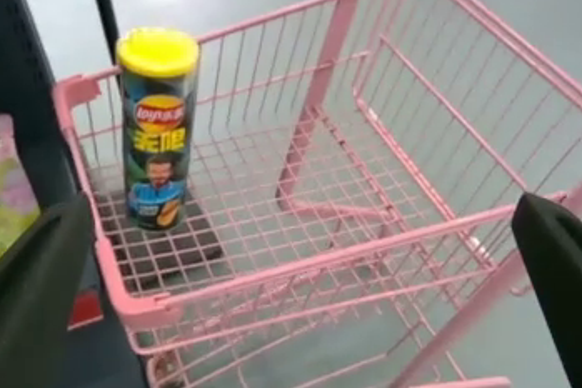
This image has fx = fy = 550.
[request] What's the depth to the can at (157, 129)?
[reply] In camera coordinates, the can at (157, 129) has a depth of 49.0 cm.
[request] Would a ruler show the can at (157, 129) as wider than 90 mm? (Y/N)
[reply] N
